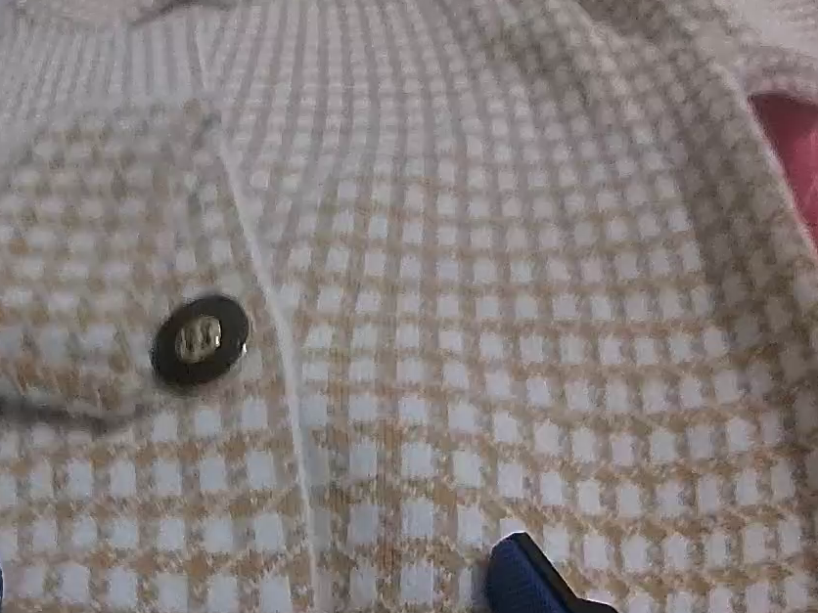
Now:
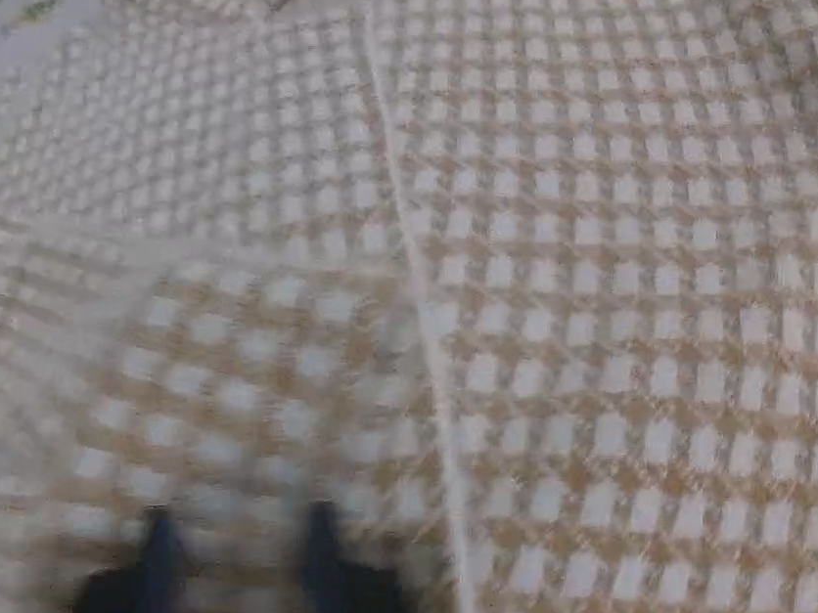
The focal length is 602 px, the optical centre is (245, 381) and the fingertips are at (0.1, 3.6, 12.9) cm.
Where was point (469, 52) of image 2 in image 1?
[265, 45]
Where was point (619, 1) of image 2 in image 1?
[377, 19]
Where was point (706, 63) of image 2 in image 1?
[430, 45]
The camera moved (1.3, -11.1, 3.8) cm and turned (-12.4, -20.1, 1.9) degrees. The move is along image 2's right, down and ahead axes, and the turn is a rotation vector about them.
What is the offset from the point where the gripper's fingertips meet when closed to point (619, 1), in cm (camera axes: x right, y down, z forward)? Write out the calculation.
Same point in image 1: (377, 19)
Lens distortion: noticeable, but triangulation still works here
Corrected for the turn = (377, 19) rotated by (12.4, 20.1, -1.9) degrees = (666, -292)
Shift in y = -292 - 1 = -293 px
Pixels from centre = -292 - 381 = -673 px
Depth = (focal length * move down - pixels from centre * move ahead) / shift = (602 * (-11.1) - (-673) * 3.8) / (-293) = (-6682.2 - (-2557.4)) / (-293) = -4124.8 / (-293) = 14.1 cm
Right of the camera ≈ 12.5 cm
Down from the camera ≈ -12.7 cm
From the fingertips = (right, down, depth) - fingertips = (12.5, -12.7, 14.1) - (0.1, 3.6, 12.9) = (12.4, -16.3, 1.2) cm
Between the fingers? no
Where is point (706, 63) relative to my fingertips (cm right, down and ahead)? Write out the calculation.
Same point in image 1: (430, 45)
Lens distortion: noticeable, but triangulation still works here
Corrected for the turn = (430, 45) rotated by (12.4, 20.1, -1.9) degrees = (753, -276)
Shift in y = -276 - 63 = -339 px
Pixels from centre = -276 - 381 = -657 px
Depth = (focal length * move down - pixels from centre * move ahead) / shift = (602 * (-11.1) - (-657) * 3.8) / (-339) = (-6682.2 - (-2496.6)) / (-339) = -4185.6 / (-339) = 12.3 cm
Right of the camera ≈ 14.1 cm
Down from the camera ≈ -9.7 cm
From the fingertips = (right, down, depth) - fingertips = (14.1, -9.7, 12.3) - (0.1, 3.6, 12.9) = (14.0, -13.3, -0.6) cm
Between the fingers? no
